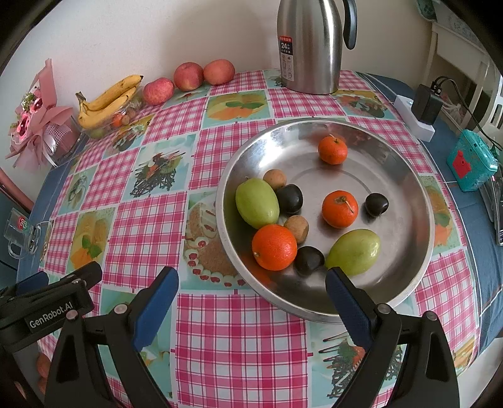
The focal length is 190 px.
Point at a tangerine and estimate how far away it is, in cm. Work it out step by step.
Pixel: (273, 244)
Opposite edges: (274, 223), (274, 270)
Span in the image = 270 − 223 = 47 px
Actual span ≈ 3.8 cm
Distance = focal length × actual span / span in the image = 190 × 3.8 / 47 = 15.4 cm
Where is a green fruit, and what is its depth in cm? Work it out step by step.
Pixel: (257, 206)
Opposite edges: (237, 209), (275, 196)
Span in the image = √((275 − 237)² + (209 − 196)²) = 40 px
Actual span ≈ 3.7 cm
Distance = focal length × actual span / span in the image = 190 × 3.7 / 40 = 17.6 cm
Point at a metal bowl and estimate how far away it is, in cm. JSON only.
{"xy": [373, 167], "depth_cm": 20.5}
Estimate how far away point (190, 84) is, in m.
0.363
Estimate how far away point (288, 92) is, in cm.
32.0
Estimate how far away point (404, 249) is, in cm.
15.3
